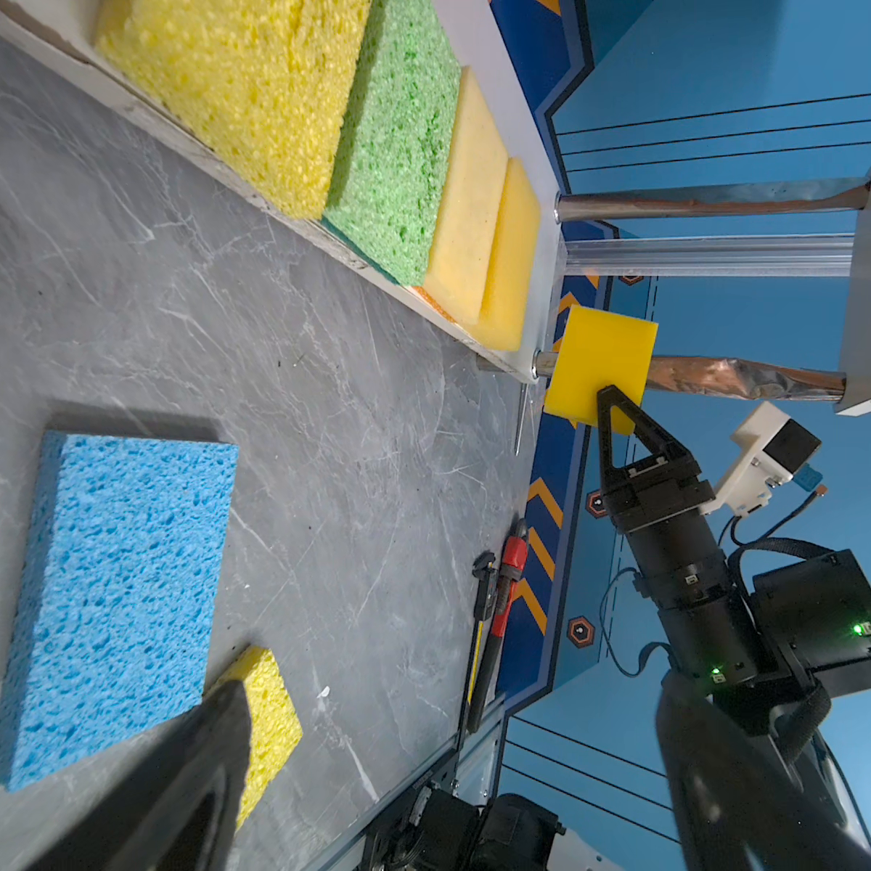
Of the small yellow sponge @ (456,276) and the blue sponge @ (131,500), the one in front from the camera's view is the blue sponge.
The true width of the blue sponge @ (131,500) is 8 centimetres.
